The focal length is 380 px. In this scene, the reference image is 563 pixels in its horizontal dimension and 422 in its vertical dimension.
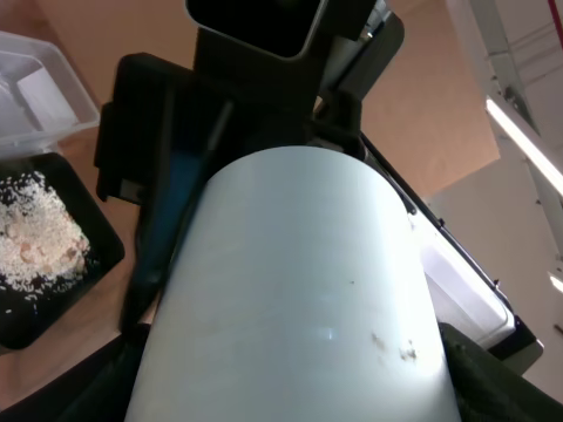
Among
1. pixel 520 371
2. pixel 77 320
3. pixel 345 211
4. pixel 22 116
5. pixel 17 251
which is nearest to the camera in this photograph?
pixel 345 211

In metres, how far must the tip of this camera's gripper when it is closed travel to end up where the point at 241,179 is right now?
0.044

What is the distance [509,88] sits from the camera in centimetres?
277.6

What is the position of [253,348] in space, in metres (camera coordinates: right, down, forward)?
(-0.005, 0.024, 0.066)

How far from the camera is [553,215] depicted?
3.013m

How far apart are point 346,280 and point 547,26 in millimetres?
3365

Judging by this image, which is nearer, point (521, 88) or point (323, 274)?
point (323, 274)

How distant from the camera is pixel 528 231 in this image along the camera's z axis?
10.201ft

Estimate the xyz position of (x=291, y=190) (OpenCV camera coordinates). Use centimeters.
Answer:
(0.2, -0.5, 9.1)

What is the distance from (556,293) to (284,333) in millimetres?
4039

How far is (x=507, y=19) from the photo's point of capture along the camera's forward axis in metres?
2.594

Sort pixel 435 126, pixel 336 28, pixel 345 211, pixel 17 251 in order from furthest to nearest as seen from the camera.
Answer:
pixel 435 126 → pixel 17 251 → pixel 336 28 → pixel 345 211

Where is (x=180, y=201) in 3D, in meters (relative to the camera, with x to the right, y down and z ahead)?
(-0.026, -0.003, 0.096)

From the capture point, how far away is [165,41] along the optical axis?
794mm

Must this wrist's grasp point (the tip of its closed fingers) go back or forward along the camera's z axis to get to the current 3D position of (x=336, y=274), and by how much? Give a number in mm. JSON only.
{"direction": "back", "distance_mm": 19}

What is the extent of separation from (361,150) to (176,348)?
11.4 centimetres

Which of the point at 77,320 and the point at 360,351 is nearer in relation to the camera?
the point at 360,351

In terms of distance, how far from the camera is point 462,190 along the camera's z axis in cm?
303.0

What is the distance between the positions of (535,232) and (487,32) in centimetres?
165.0

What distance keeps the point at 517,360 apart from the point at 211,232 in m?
0.339

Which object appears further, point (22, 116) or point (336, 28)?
point (22, 116)

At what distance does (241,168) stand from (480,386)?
7.3 centimetres

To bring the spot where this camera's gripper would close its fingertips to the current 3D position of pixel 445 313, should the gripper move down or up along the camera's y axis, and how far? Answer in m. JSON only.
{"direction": "down", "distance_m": 0.051}

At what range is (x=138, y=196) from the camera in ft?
0.540

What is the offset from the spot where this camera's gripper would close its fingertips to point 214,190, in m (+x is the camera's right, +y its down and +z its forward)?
(-0.018, -0.039, 0.008)

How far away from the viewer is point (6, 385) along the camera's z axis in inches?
15.01

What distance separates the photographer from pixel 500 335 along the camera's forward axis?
32.2 centimetres
